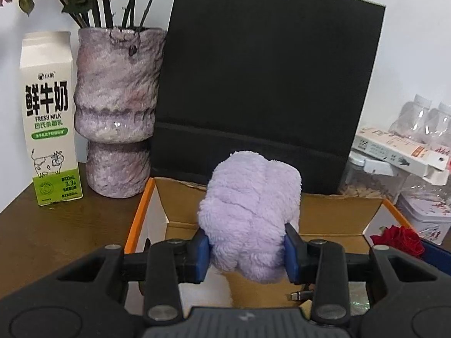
Input: Measure the cardboard box near (x=169, y=203) to the milk carton near (x=47, y=92), straight line.
Output: About 20.8 centimetres
Input: Planning a pinch grasp on the lilac plush roll: how wide is it?
Output: About 4.0 centimetres
Input: Give the depth of the black paper bag relative to the camera.
Output: About 32.0 centimetres
Input: Say which is nearer to the lens: the lilac plush roll or the milk carton near (x=47, y=92).
Output: The lilac plush roll
